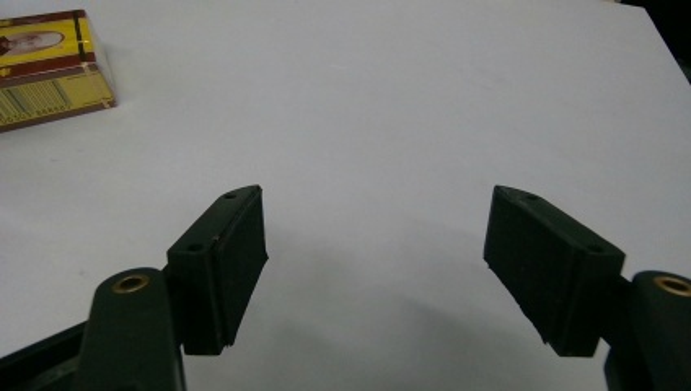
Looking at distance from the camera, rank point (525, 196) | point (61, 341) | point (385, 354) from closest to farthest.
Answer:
point (61, 341) → point (525, 196) → point (385, 354)

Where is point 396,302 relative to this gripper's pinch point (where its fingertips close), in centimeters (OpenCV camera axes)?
(0.8, 2.9, 0.5)

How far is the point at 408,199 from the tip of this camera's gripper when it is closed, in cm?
3.8

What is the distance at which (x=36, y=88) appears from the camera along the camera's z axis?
0.151 meters

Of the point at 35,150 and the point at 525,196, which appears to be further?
the point at 35,150

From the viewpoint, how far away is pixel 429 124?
17.7 centimetres

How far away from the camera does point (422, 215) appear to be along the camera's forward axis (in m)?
0.141

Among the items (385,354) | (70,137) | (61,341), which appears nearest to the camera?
(61,341)

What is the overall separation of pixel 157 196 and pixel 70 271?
1.49 inches

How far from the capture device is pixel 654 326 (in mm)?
51

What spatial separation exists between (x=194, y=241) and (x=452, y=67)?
192mm

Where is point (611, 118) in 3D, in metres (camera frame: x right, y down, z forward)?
(0.144, -0.041, 0.189)

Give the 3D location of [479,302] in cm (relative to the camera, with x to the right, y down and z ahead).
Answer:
(4.5, 3.6, 11.9)

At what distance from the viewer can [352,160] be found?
158 mm

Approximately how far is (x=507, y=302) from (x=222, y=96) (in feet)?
0.523

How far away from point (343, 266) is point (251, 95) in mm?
108

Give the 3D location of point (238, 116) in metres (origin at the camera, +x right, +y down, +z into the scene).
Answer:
(-0.052, -0.038, 0.173)

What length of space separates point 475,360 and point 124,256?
4.75 inches

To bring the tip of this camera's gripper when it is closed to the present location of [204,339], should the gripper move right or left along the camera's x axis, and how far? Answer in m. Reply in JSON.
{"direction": "left", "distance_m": 0.036}

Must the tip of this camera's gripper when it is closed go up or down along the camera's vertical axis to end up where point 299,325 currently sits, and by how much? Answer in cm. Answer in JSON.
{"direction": "down", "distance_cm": 3.4}

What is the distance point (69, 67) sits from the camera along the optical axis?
0.152 m

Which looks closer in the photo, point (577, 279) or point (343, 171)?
point (577, 279)

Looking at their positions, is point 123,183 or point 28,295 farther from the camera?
point 123,183

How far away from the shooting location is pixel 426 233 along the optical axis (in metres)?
0.135

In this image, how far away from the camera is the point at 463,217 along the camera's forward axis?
141 mm

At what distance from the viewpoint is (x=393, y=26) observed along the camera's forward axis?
24.1 cm

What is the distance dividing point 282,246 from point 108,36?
0.614 ft
